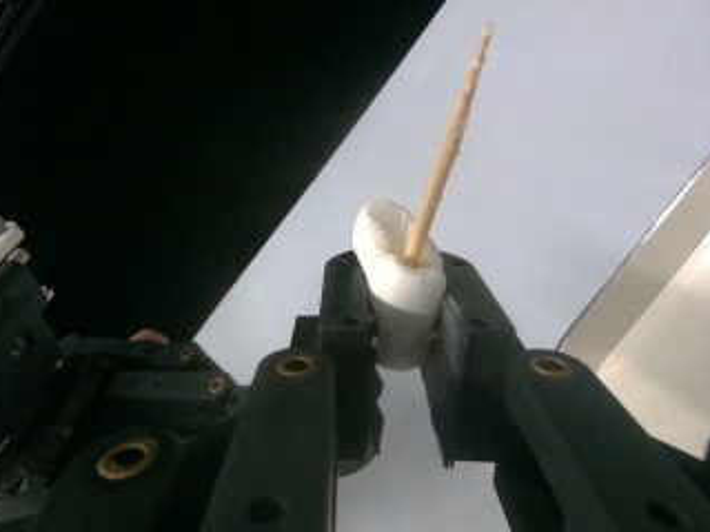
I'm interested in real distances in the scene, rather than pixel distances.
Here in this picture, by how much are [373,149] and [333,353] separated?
0.349m

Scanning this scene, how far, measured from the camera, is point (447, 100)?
1.182 feet

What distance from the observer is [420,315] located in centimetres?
8.9

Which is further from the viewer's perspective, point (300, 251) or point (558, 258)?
point (300, 251)

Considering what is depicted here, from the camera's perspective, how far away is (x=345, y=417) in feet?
0.268

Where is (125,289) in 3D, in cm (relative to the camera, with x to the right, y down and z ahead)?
(-50.3, 5.1, 104.6)

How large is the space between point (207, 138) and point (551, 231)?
2.714 feet

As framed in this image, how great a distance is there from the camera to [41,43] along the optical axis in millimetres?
818

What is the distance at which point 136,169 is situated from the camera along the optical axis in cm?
93.4

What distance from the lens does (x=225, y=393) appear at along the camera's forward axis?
0.153 m

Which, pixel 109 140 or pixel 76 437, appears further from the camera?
pixel 109 140

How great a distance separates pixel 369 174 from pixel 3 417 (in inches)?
12.03

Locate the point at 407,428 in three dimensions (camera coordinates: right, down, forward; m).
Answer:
(0.025, 0.080, 0.237)

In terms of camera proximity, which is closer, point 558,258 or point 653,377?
point 653,377

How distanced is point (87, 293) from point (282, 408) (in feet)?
3.686

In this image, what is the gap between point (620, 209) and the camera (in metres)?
0.212

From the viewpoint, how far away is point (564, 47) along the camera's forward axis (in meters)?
0.294
